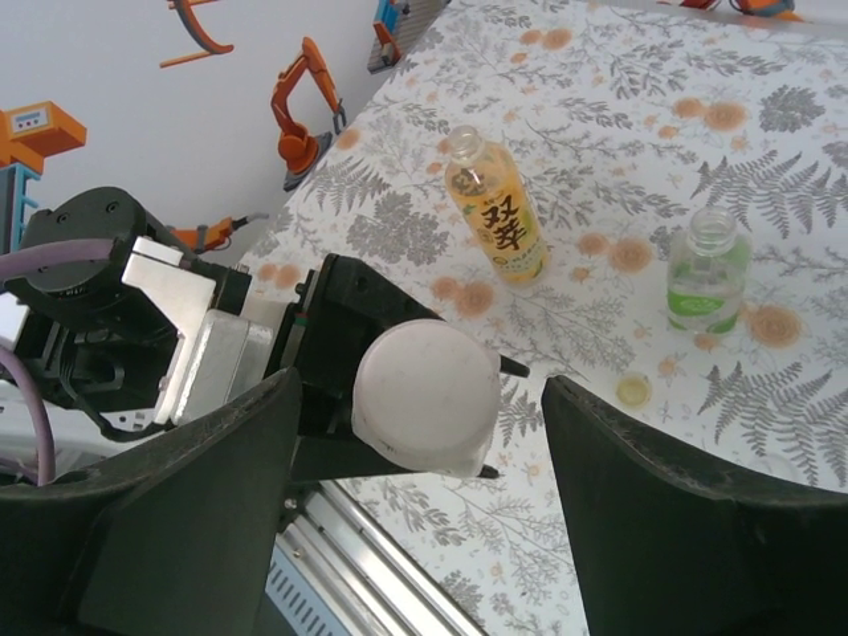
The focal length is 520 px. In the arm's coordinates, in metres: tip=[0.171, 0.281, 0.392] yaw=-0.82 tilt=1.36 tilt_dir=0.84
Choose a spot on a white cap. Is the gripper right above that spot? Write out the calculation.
White cap: pixel (428, 384)
Going straight down, the gripper lands at: (420, 382)
Gap right in the image ≈ 0.007 m
Gap up in the image ≈ -0.004 m
Image right, in the arm's axes = (cos(yaw), sin(yaw)) = (cos(-0.82), sin(-0.82)) = (0.682, -0.731)
Image up, in the arm's axes = (-sin(yaw), cos(yaw)) = (0.731, 0.682)
Move = gap right × image right + gap up × image up = 0.007 × (0.682, -0.731) + (-0.004) × (0.731, 0.682) = (0.002, -0.008) m
Goal = tip + move = (0.171, 0.281) + (0.002, -0.008) = (0.173, 0.273) m
Length of the move = √(0.002² + (-0.008)²) = 0.008 m
Lined up (within 0.02 m)? 0.008 < 0.02, so yes
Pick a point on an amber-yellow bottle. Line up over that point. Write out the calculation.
Amber-yellow bottle: pixel (481, 175)
Going straight down, the gripper lands at: (420, 382)
Gap right in the image ≈ -0.030 m (as if seen from straight overhead; perspective puts the point's pixel right of the landing spot)
Gap up in the image ≈ 0.249 m
Image right, in the arm's axes = (cos(yaw), sin(yaw)) = (cos(-0.82), sin(-0.82)) = (0.682, -0.731)
Image up, in the arm's axes = (-sin(yaw), cos(yaw)) = (0.731, 0.682)
Move = gap right × image right + gap up × image up = -0.030 × (0.682, -0.731) + 0.249 × (0.731, 0.682) = (0.162, 0.192) m
Goal = tip + move = (0.171, 0.281) + (0.162, 0.192) = (0.333, 0.473) m
Length of the move = √(0.162² + 0.192²) = 0.251 m
Already lined up (within 0.02 m)? 0.251 ≥ 0.02, so no
